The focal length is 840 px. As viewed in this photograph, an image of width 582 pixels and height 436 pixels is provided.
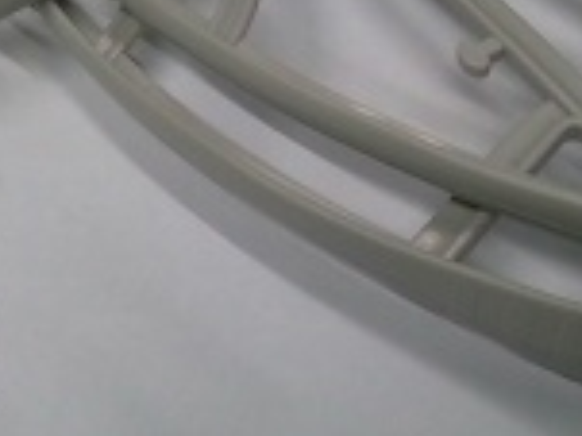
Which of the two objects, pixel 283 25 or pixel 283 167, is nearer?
pixel 283 167

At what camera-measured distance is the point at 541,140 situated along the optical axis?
0.18 meters

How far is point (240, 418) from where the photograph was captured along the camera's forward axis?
16.6 centimetres

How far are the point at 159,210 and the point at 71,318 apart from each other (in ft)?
0.11

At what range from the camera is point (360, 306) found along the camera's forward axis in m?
0.18

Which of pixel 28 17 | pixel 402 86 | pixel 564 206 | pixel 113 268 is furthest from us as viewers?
pixel 28 17

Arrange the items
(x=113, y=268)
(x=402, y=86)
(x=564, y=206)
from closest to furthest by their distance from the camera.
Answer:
1. (x=564, y=206)
2. (x=113, y=268)
3. (x=402, y=86)

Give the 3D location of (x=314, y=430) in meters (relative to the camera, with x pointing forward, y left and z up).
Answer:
(0.164, -0.004, -0.041)

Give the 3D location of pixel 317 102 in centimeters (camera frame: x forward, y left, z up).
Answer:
(18.5, -0.6, 2.6)

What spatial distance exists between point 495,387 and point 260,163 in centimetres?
7.1

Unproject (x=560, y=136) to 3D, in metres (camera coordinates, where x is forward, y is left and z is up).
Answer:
(0.182, -0.059, 0.018)

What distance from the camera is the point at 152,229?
19.6 cm

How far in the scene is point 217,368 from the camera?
0.569 feet

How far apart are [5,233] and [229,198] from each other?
5.3 centimetres

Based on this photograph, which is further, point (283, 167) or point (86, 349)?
point (283, 167)

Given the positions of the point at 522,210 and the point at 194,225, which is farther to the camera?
the point at 194,225

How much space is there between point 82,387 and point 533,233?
10.3 centimetres

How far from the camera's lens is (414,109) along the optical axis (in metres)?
0.21

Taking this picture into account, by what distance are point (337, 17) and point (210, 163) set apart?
2.63 inches

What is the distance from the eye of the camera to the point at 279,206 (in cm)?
18.8

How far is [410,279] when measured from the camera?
0.17m

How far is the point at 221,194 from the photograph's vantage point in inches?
7.92

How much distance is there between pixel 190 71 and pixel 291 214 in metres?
0.06
